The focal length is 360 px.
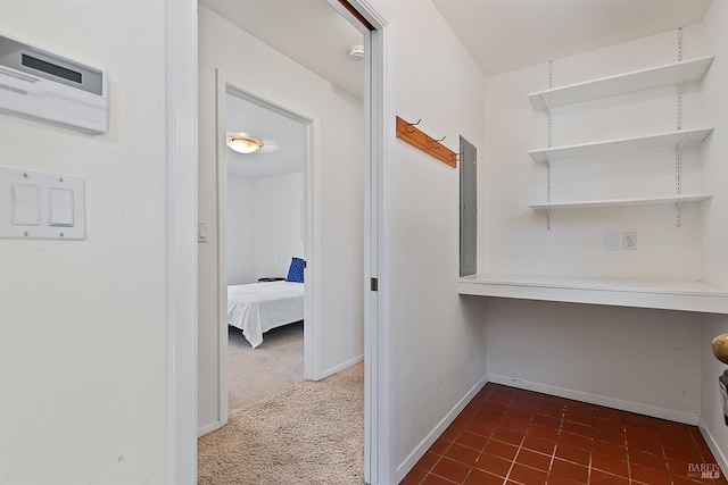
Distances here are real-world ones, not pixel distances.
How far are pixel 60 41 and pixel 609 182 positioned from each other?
2.98m

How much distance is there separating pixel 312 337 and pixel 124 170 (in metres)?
2.42

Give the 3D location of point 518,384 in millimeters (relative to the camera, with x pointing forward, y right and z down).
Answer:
(2883, 1233, 1137)

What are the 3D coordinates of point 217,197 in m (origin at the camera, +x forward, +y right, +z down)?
(2.23, -0.91, -0.28)

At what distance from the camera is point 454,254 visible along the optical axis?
7.96ft

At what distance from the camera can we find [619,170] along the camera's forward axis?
2.53 metres

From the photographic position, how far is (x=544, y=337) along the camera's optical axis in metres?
2.79

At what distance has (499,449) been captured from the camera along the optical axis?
6.64ft

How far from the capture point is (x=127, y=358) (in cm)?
73

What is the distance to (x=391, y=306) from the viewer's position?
5.60 ft

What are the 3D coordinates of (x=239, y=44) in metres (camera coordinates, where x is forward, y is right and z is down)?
(2.34, -0.81, -1.29)

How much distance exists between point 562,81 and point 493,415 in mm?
2487

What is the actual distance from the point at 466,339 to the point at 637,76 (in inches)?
79.1

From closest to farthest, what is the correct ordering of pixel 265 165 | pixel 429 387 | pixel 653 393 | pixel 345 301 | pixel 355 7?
pixel 355 7 < pixel 429 387 < pixel 653 393 < pixel 345 301 < pixel 265 165

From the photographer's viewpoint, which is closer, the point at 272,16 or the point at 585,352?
the point at 272,16

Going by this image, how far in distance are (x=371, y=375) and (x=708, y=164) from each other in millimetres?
2312

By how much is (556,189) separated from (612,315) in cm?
99

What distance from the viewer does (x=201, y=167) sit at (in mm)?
2113

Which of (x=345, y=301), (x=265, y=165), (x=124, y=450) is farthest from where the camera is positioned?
(x=265, y=165)

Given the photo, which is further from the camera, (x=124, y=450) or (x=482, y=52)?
(x=482, y=52)

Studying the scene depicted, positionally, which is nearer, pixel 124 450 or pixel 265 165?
pixel 124 450

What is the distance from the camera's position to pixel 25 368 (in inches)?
23.6

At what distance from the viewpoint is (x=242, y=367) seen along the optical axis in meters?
3.28
